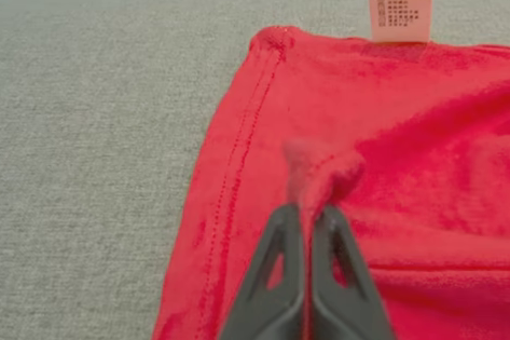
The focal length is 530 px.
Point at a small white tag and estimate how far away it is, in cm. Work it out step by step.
Location: (398, 3)
Edge pixels: (369, 13), (431, 14)
Size in pixels = √((431 − 369)² + (14 − 13)²) = 62 px
Physical size ≈ 2.6 cm
Distance from the camera = focal length × physical size / size in pixels = 530 × 2.6 / 62 = 22.2 cm
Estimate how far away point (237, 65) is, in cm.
25.1
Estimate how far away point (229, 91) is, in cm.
22.4
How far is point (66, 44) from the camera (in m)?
0.277
